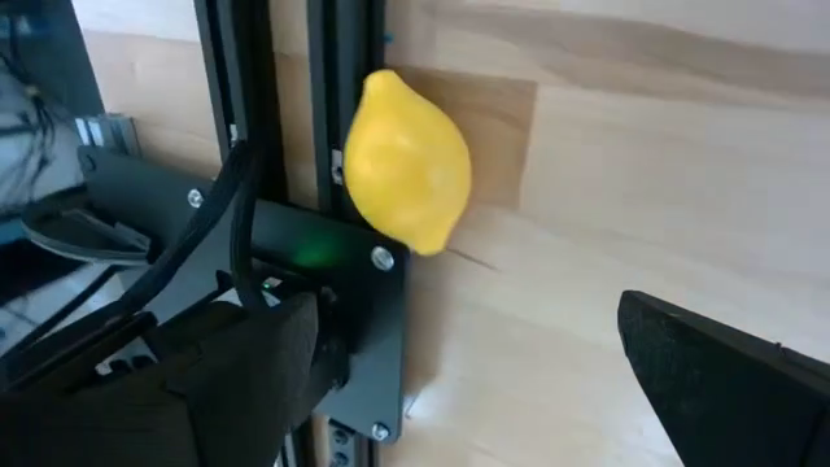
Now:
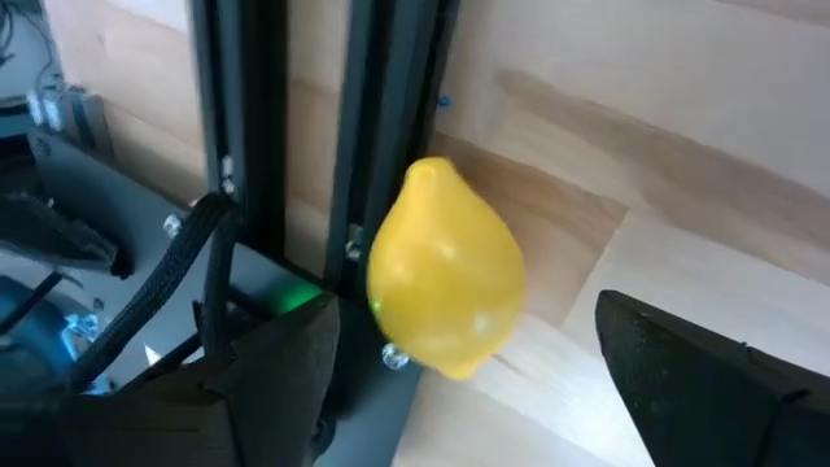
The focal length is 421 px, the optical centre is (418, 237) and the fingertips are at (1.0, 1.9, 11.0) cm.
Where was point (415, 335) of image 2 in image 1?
[392, 215]
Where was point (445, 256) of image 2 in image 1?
[402, 144]
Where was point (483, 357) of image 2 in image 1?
[448, 228]
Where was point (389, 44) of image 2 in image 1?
[336, 5]
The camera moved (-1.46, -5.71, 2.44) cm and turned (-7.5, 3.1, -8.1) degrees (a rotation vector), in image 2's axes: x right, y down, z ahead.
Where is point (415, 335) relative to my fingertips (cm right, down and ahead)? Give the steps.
Same point in image 1: (392, 215)
Lens distortion: small
Corrected for the turn = (392, 215) rotated by (7.5, -3.1, 8.1) degrees = (376, 154)
Disparity in y = 154 - 335 = -181 px
Pixels from centre = 154 - 237 = -83 px
Depth = (focal length * move down - pixels from centre * move ahead) / disparity = (421 * (-5.71) - (-83) * 2.44) / (-181) = (-2403.91 - (-202.52)) / (-181) = -2201.39 / (-181) = 12.2 cm
Right of the camera = (x - centre x) * depth / focal length = (415 - 418) * 12.2 / 421 = -0.1 cm
Down from the camera = (y - centre y) * depth / focal length = (335 - 237) * 12.2 / 421 = 2.8 cm
From the fingertips = (right, down, depth) - fingertips = (-0.1, 2.8, 12.2) - (1.0, 1.9, 11.0) = (-1.1, 0.9, 1.2) cm
If I closed now, would that point be between the fingertips? maybe
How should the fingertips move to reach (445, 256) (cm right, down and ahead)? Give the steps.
Same point in image 1: (402, 144)
Lens distortion: small
Corrected for the turn = (402, 144) rotated by (7.5, -3.1, 8.1) degrees = (396, 81)
Disparity in y = 81 - 256 = -175 px
Pixels from centre = 81 - 237 = -156 px
Depth = (focal length * move down - pixels from centre * move ahead) / disparity = (421 * (-5.71) - (-156) * 2.44) / (-175) = (-2403.91 - (-380.64)) / (-175) = -2023.27 / (-175) = 11.6 cm
Right of the camera = (x - centre x) * depth / focal length = (445 - 418) * 11.6 / 421 = 0.7 cm
Down from the camera = (y - centre y) * depth / focal length = (256 - 237) * 11.6 / 421 = 0.5 cm
From the fingertips = (right, down, depth) - fingertips = (0.7, 0.5, 11.6) - (1.0, 1.9, 11.0) = (-0.3, -1.4, 0.6) cm
If I closed now, would that point be between the fingertips? maybe
